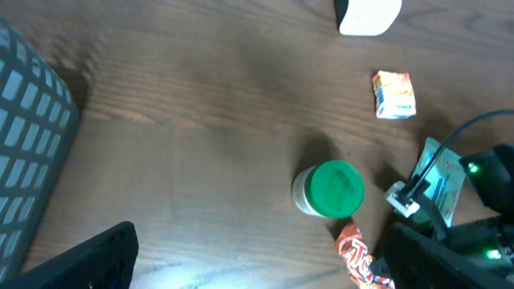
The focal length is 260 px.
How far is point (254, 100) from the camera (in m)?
0.398
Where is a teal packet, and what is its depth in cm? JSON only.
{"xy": [445, 177], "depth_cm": 38.5}
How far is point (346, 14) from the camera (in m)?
0.406
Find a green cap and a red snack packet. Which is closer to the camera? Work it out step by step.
Green cap: at (334, 184), depth ≈ 29.5 cm
Red snack packet: at (350, 247), depth ≈ 34.8 cm
Comparison: 29.5 < 34.8
Closer: green cap
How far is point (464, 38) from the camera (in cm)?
48.8
